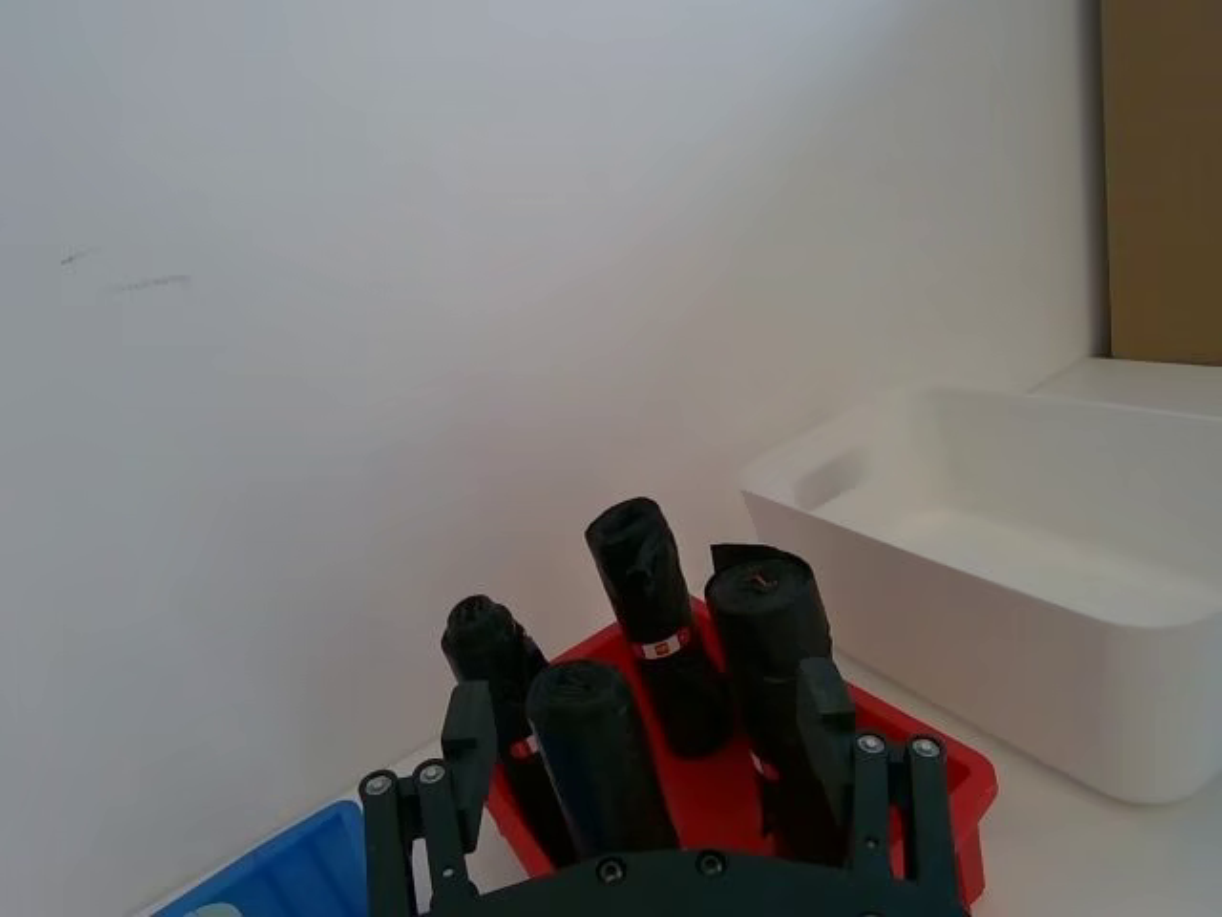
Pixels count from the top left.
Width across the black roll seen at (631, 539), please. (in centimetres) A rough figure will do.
Probably around 4 centimetres.

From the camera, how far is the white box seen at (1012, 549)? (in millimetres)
548 millimetres from the camera.

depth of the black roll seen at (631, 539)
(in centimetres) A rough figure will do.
Depth: 40 centimetres.

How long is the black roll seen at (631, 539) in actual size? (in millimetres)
Estimated 159 millimetres.

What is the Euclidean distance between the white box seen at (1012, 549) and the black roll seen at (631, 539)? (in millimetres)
Looks like 323 millimetres.

